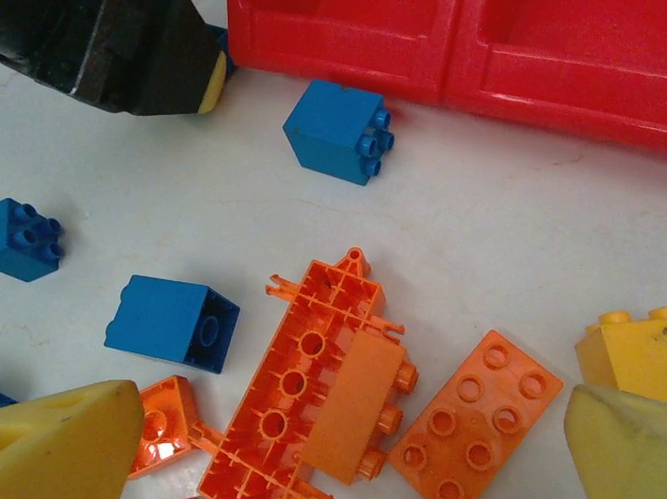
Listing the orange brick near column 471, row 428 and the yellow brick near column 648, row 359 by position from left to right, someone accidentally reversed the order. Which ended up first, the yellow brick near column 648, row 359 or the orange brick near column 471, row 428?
the yellow brick
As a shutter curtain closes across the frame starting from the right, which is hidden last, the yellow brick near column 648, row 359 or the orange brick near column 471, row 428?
the orange brick
